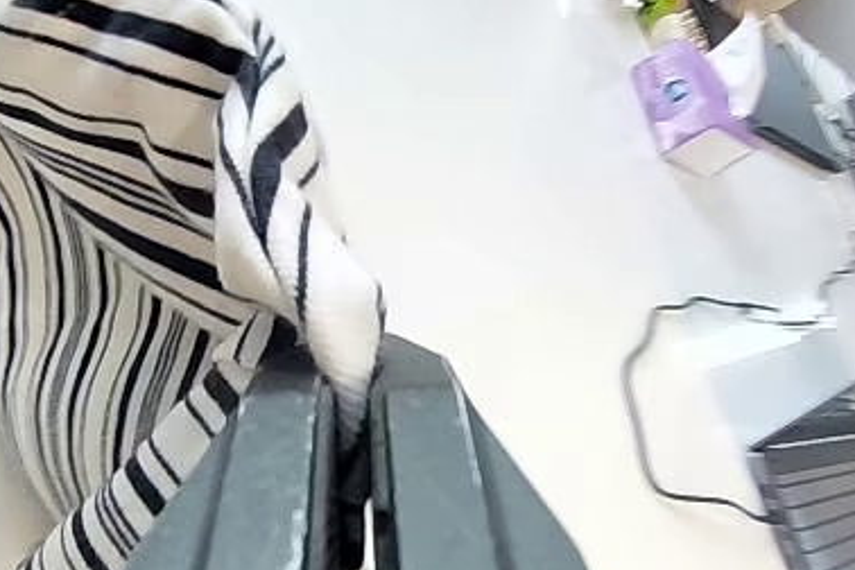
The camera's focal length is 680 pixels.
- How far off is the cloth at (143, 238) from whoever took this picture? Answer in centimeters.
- That's 12.3 cm.
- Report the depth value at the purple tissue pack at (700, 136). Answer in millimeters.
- About 718 mm from the camera.
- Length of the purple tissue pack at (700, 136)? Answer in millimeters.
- It's 147 mm long.
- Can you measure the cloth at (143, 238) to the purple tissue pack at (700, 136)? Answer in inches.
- About 28.8 in, straight-line.
